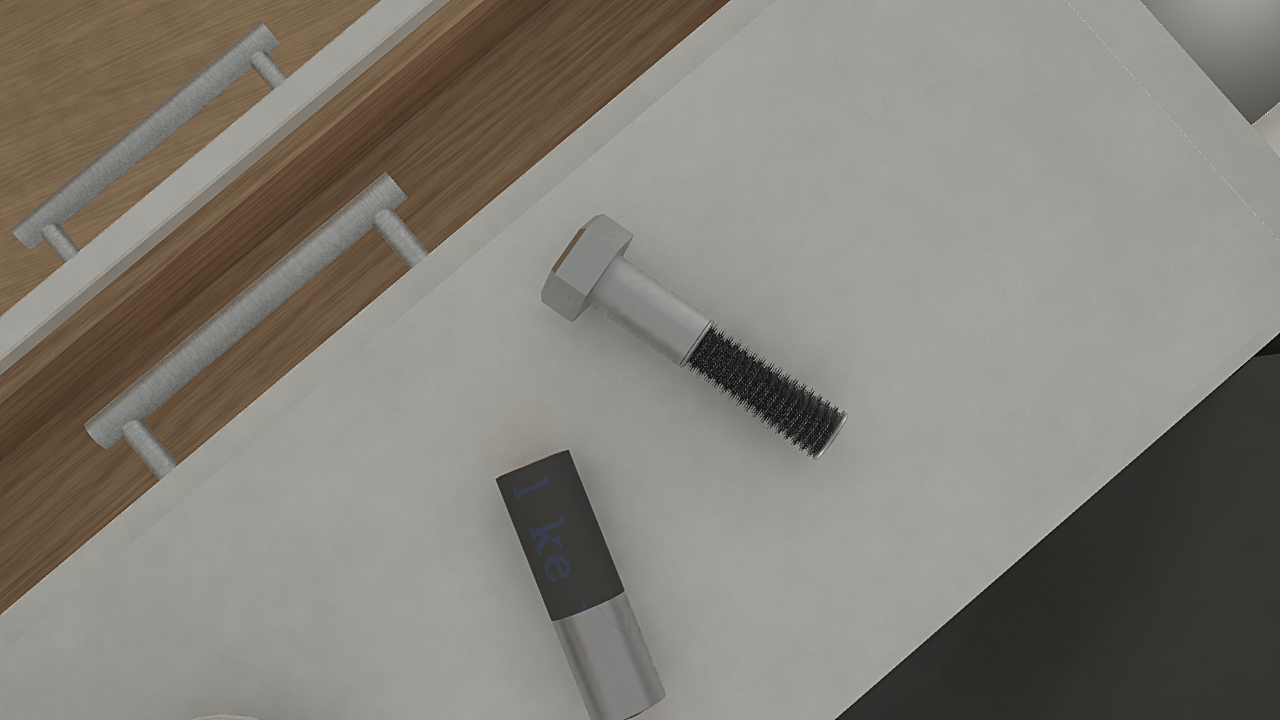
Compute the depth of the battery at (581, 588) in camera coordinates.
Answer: Roughly 37.7 cm
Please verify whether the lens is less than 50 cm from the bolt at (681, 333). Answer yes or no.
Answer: Yes
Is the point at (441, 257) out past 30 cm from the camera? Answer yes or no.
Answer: Yes
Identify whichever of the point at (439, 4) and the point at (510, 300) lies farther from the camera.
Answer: The point at (439, 4)
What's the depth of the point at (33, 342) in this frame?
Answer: Roughly 52.0 cm
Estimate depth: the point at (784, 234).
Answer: Roughly 40.3 cm
